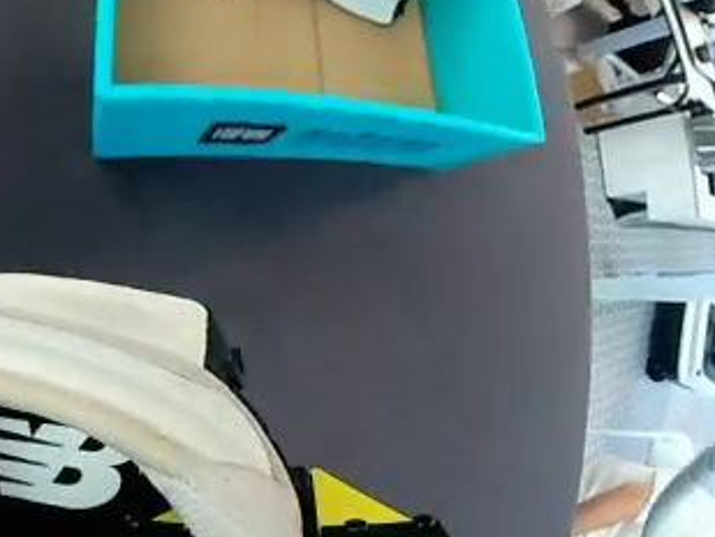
what is distance of point x=325, y=174 to the camera
0.455m
Estimate depth: point x=607, y=8.
2.480m
From the camera, how far is point x=42, y=239?
0.320m
What is the depth value of point x=514, y=105?
0.441m
Which lies at the greater depth: point x=616, y=339 or point x=40, y=24?
Point x=616, y=339
depth of point x=207, y=216
0.394m
